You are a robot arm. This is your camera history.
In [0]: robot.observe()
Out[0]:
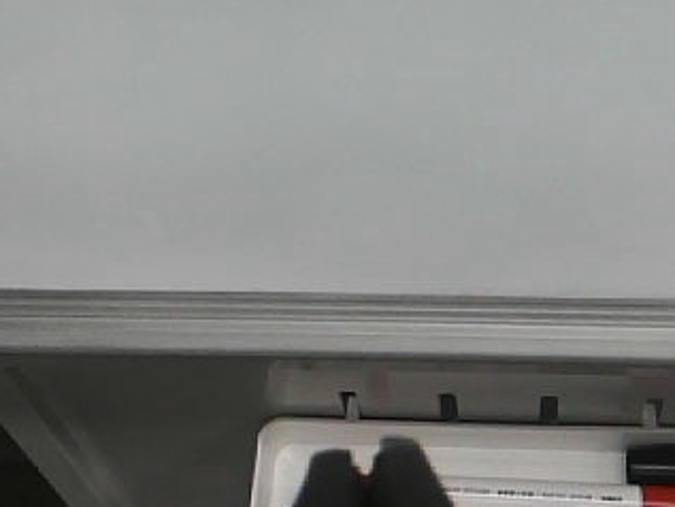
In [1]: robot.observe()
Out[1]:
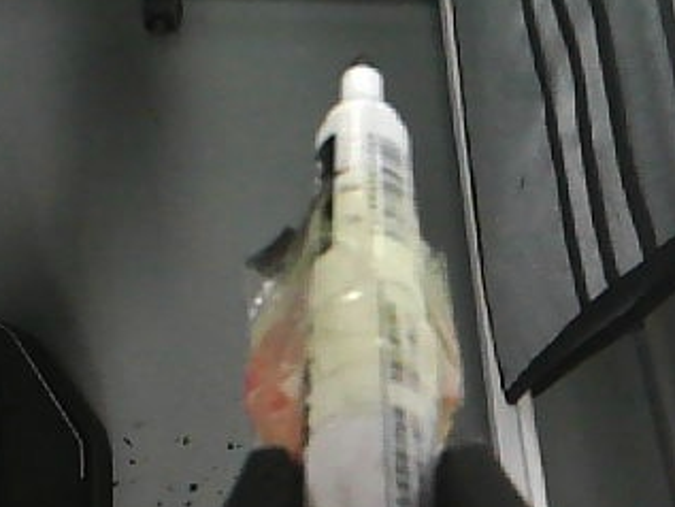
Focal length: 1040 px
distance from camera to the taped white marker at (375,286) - 5 inches
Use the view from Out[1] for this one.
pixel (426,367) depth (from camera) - 5 inches
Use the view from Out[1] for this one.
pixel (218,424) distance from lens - 43 inches
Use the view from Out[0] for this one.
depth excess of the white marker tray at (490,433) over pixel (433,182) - 6 inches
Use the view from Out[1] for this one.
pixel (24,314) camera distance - 45 inches
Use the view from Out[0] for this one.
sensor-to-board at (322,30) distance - 11 inches
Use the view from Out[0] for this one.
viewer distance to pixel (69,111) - 12 inches
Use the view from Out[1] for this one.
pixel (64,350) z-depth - 44 inches
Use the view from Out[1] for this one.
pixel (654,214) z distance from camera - 18 inches
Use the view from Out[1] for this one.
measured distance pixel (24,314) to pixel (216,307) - 8 inches
